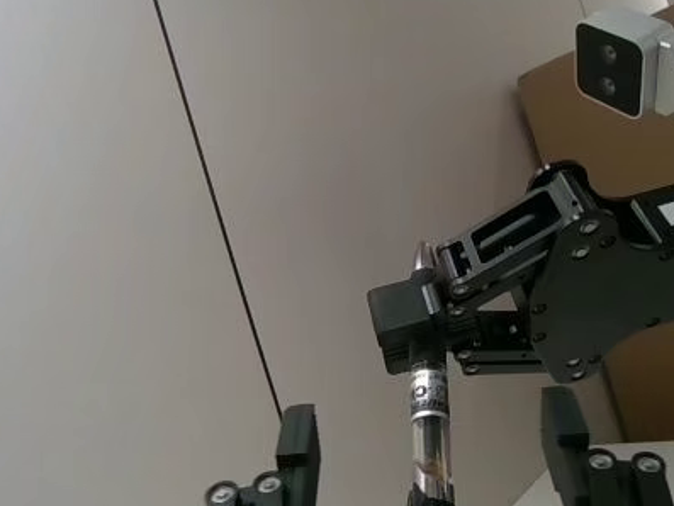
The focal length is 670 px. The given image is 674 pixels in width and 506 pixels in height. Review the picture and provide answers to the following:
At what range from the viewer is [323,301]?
63.6cm

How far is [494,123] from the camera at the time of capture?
2.998 ft

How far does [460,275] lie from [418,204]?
55.9 cm

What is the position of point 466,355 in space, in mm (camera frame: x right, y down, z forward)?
(46, 36, 238)

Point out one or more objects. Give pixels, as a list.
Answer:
- pen (428,430)

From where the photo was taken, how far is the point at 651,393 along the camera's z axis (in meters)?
0.93

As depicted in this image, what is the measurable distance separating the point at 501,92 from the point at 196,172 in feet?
1.77

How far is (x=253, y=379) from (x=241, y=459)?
6.1 cm

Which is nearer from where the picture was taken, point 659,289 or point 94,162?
point 659,289

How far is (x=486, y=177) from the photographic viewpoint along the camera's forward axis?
0.87m

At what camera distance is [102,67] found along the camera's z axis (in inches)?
20.65

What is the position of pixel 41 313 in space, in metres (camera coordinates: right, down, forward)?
(-0.192, 0.038, 0.462)

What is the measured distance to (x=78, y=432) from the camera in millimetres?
463

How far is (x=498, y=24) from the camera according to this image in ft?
3.21

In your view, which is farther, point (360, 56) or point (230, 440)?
point (360, 56)

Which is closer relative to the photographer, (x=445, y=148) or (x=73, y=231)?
(x=73, y=231)

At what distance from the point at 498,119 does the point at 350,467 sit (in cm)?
53.2

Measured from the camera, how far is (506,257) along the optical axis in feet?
0.68
